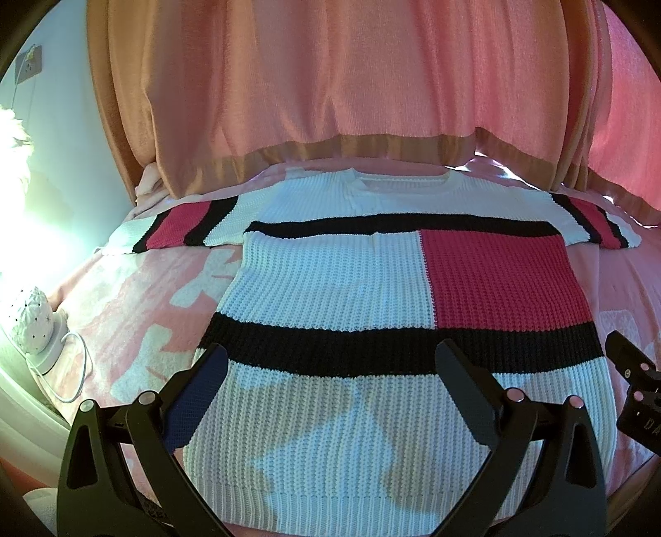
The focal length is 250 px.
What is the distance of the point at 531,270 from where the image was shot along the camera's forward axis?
9.39 inches

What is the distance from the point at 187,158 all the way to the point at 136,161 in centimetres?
21.3

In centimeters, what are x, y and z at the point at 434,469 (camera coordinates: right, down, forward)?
(7.2, 13.7, 12.4)

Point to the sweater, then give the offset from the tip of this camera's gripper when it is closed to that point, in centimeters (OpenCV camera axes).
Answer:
[372,331], offset (3.7, 1.7, 8.5)

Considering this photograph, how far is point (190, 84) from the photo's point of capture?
32.2 centimetres

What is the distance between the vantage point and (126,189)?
0.496m

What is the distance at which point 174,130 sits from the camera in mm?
367

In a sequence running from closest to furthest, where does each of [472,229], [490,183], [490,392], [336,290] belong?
[490,392] < [336,290] < [472,229] < [490,183]

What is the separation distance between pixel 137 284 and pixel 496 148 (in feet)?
2.434

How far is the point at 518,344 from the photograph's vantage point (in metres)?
0.179

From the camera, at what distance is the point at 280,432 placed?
160mm

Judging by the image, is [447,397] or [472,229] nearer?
[447,397]

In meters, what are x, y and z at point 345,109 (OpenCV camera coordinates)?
(0.030, -0.310, 0.411)

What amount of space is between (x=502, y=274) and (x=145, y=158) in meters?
0.707

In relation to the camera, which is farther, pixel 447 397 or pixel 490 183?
pixel 490 183

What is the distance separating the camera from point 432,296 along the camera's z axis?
0.234 metres

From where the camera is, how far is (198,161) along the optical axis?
0.453 meters

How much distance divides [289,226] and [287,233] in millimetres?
21
